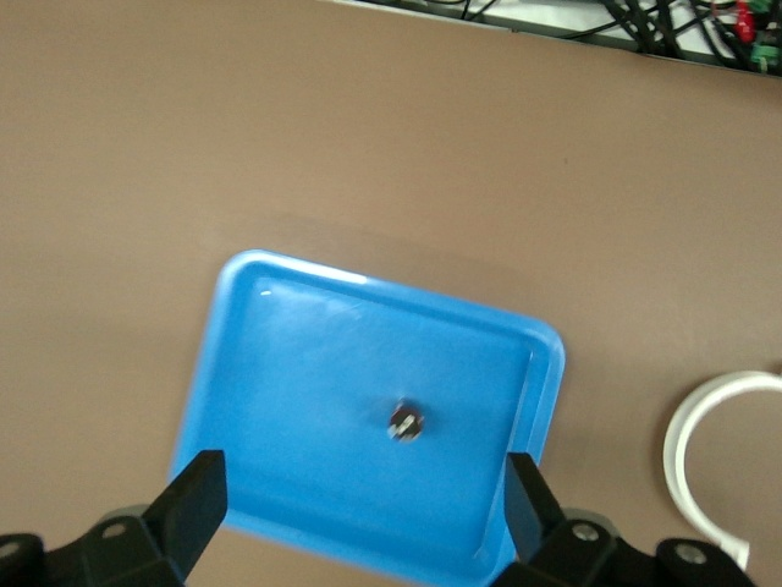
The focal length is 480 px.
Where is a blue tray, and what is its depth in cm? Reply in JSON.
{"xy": [315, 349], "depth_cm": 47.7}
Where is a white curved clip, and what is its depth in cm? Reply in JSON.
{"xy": [728, 385], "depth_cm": 44.1}
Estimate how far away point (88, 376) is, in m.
0.488
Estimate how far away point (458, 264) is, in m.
0.470
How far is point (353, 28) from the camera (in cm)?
47.7
